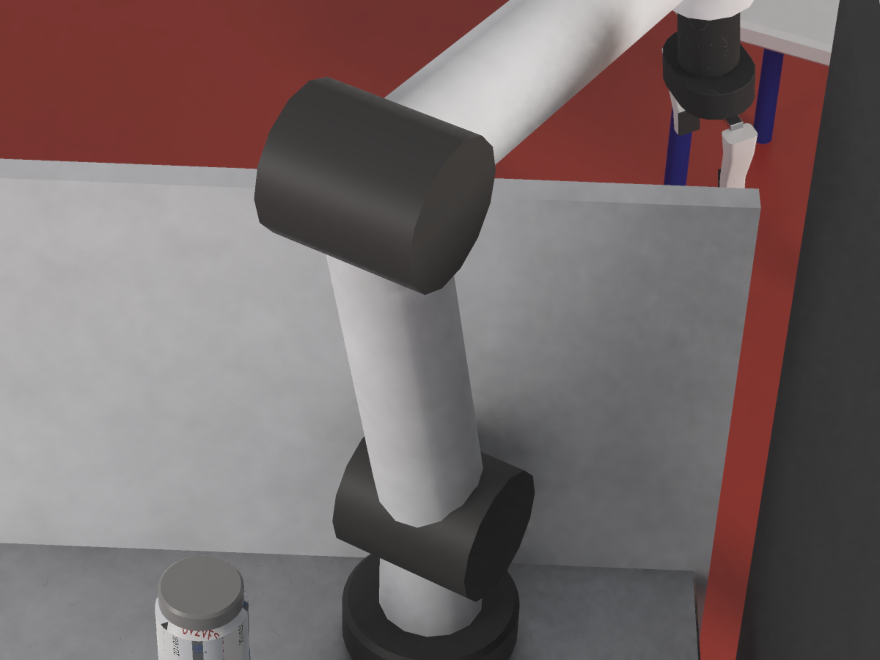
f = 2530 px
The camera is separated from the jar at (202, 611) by 1.62 metres.
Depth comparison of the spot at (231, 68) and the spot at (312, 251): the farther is the spot at (231, 68).
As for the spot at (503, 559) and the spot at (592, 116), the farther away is the spot at (592, 116).
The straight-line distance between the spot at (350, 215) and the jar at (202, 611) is 0.34 metres.
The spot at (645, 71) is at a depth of 3.66 metres.
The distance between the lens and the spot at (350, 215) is 1.40 metres.
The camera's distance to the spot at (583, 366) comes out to 1.71 metres.
